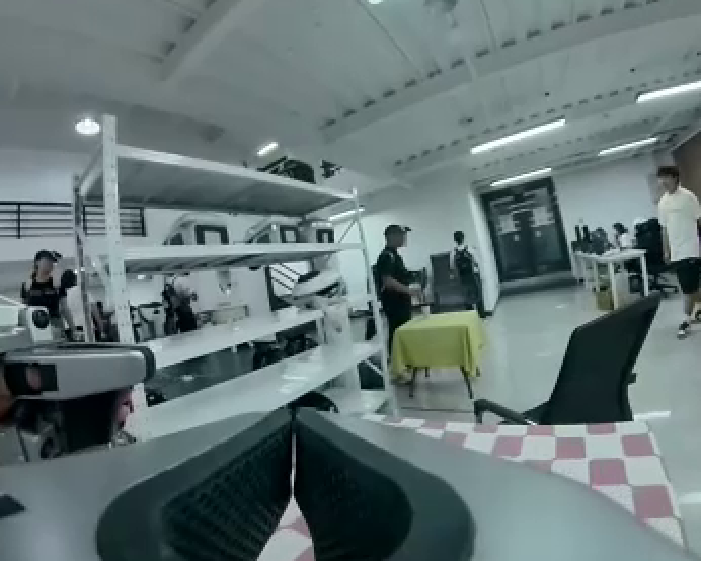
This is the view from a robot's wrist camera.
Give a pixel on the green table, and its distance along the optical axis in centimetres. (438, 343), 259 cm
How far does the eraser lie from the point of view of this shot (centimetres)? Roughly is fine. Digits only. not in view
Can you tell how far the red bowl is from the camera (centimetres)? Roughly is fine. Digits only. not in frame
